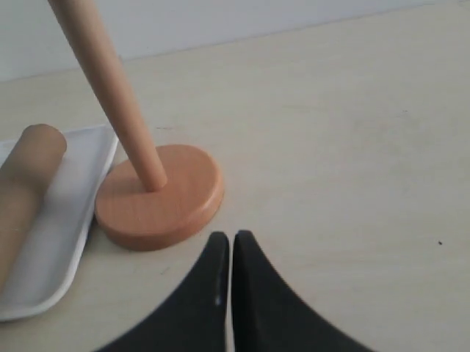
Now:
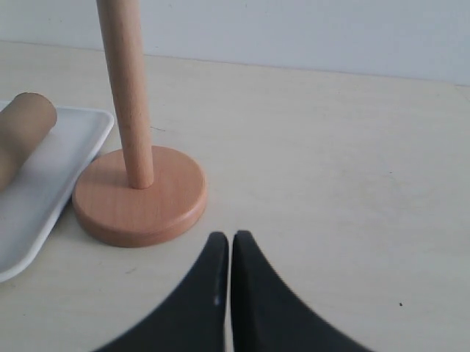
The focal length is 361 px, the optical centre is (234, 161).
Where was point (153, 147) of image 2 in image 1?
[159, 148]
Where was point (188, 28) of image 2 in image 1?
[170, 21]
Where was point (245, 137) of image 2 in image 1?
[250, 114]
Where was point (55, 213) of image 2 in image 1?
[83, 233]
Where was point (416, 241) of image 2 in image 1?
[445, 176]
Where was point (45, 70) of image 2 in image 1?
[47, 99]
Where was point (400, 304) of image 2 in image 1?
[439, 243]
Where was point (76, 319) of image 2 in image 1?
[123, 327]
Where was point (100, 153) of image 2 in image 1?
[113, 166]
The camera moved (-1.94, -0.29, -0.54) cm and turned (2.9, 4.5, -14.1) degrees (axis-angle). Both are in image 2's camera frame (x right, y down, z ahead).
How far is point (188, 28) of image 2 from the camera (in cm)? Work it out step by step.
In image 1: (170, 21)
Lens distortion: small
Without the rotation = (170, 21) rotated by (-2.9, -4.5, 14.1) degrees = (176, 25)
Disparity in x = 176 - 188 = -12 px
Pixels from centre = 176 - 234 = -58 px
Depth = (focal length * move right - pixels from centre * move ahead) / disparity = (361 * (-1.94) - (-58) * (-0.54)) / (-12) = (-700.34 - 31.32) / (-12) = -731.66 / (-12) = 61.0 cm
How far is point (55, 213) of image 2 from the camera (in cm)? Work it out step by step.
In image 1: (83, 233)
Lens distortion: small
Without the rotation = (83, 233) rotated by (-2.9, -4.5, 14.1) degrees = (31, 211)
Disparity in x = 31 - 55 = -24 px
Pixels from centre = 31 - 234 = -203 px
Depth = (focal length * move right - pixels from centre * move ahead) / disparity = (361 * (-1.94) - (-203) * (-0.54)) / (-24) = (-700.34 - 109.62) / (-24) = -809.96 / (-24) = 33.7 cm
